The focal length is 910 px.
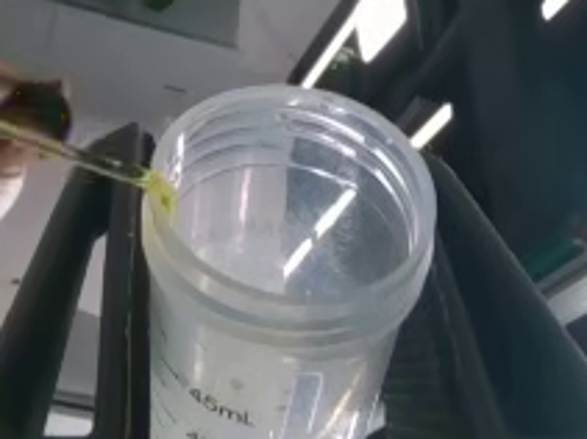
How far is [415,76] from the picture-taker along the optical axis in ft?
17.107

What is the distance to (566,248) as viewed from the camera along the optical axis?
3654 millimetres

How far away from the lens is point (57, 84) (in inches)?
92.54

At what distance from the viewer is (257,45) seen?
4101mm

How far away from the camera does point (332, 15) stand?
396.8 cm

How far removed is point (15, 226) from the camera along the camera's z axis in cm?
335.2

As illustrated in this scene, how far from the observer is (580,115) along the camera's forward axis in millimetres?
4158
